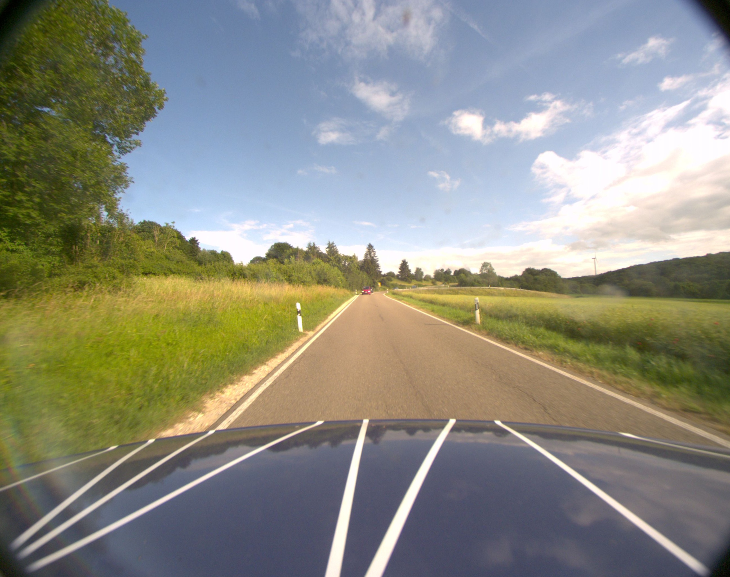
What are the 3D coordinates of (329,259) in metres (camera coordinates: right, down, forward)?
(-7.96, -6.79, 55.47)

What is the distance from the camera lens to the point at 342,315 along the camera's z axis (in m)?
15.6

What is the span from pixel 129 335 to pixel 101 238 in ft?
38.4

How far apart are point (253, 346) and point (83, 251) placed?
11451 mm

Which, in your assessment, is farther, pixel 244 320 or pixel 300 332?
pixel 300 332

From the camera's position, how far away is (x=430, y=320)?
39.9 ft

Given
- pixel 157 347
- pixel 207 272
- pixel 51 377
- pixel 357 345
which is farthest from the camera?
pixel 207 272

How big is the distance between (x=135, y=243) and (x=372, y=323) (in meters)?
13.1

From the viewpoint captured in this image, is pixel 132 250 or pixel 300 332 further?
pixel 132 250

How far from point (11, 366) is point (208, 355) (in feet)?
8.96

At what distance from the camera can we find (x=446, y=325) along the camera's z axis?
34.4 ft

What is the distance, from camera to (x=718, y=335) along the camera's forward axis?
4.20 metres

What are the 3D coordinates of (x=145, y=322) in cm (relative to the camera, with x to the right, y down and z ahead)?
(-580, 82, 674)

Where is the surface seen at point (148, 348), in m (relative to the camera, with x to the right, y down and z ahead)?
(-4.12, 1.08, 4.84)

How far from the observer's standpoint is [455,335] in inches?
335

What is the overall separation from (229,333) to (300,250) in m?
71.1

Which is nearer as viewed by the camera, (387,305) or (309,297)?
(309,297)

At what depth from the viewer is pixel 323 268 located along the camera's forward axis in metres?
32.8

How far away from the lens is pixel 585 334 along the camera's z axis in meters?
6.80

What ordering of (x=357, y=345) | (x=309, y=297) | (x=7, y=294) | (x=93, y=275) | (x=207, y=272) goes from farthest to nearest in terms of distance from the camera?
(x=207, y=272), (x=309, y=297), (x=93, y=275), (x=7, y=294), (x=357, y=345)

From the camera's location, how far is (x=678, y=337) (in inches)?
192

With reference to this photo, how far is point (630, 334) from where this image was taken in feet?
18.8

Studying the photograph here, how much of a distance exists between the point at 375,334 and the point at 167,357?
5.89 m
